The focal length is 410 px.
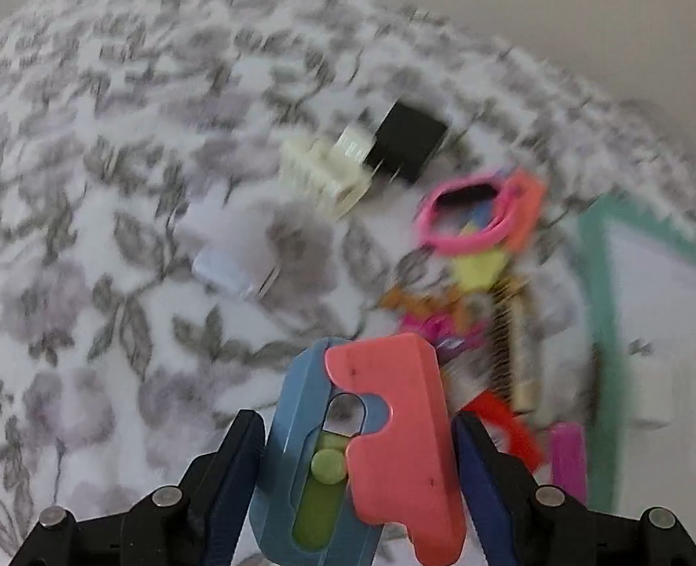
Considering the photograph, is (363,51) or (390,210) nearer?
(390,210)

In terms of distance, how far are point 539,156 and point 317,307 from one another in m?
0.232

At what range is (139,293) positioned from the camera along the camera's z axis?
210 millimetres

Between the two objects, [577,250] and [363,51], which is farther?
[363,51]

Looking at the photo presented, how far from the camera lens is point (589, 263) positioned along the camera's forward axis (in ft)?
0.825

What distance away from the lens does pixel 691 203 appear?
33.0cm

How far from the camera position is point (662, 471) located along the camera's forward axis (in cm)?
19.5

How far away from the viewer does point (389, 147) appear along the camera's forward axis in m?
0.249

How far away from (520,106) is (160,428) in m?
0.385

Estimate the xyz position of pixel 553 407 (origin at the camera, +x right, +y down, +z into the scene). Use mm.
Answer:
(123, 72, 211)

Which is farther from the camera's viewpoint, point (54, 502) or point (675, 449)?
point (675, 449)

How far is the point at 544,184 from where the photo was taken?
0.291 m

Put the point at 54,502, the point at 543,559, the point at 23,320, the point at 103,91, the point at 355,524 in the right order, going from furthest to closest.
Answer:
the point at 103,91 > the point at 23,320 > the point at 54,502 > the point at 355,524 > the point at 543,559

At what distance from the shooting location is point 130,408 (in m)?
0.182

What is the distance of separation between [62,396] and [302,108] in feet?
0.834

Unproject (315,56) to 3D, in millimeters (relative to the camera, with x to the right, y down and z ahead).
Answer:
(-30, -206, 325)

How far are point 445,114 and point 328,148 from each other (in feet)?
0.406

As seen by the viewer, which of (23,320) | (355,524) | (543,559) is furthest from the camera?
(23,320)

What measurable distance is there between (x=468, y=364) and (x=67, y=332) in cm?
23.4

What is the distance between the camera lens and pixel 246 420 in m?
0.106

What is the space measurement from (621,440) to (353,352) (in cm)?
17.8

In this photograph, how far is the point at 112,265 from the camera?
0.707ft

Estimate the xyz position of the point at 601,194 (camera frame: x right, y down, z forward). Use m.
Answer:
(0.219, -0.082, 0.296)
